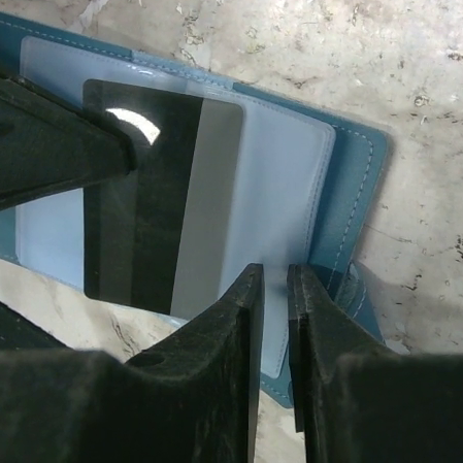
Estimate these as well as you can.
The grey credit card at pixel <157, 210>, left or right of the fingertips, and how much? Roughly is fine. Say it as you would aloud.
four centimetres to the left
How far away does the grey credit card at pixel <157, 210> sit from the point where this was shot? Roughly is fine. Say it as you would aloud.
sixteen centimetres
